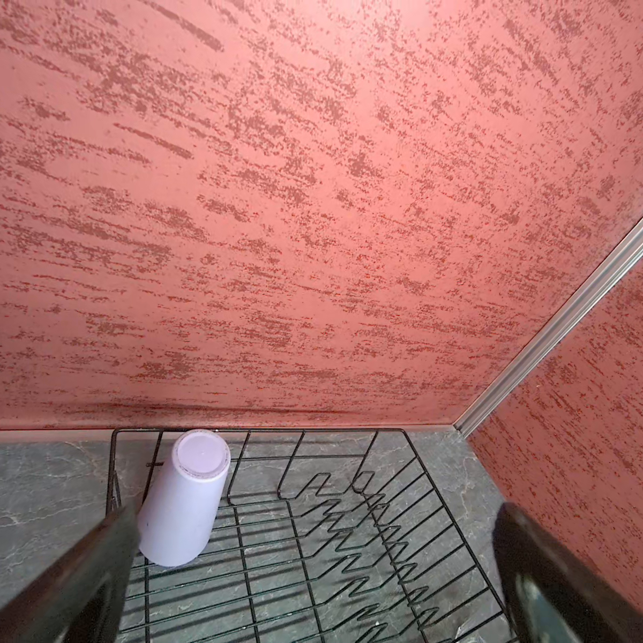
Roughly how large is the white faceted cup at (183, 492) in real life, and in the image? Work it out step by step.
Real size ≈ 14.9 cm
Edge pixels: (162, 566), (201, 430)
Apparent size = √((201 − 162)² + (566 − 430)²) = 141 px
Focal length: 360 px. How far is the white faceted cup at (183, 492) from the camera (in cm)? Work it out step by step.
Depth = focal length × real size ÷ apparent size = 360 × 14.9 ÷ 141 = 38.0 cm
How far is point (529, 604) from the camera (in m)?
0.082
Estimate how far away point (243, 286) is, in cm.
45.2
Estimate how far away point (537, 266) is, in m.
0.648
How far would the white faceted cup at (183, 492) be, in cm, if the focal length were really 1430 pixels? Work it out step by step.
Depth = focal length × real size ÷ apparent size = 1430 × 14.9 ÷ 141 = 151.1 cm
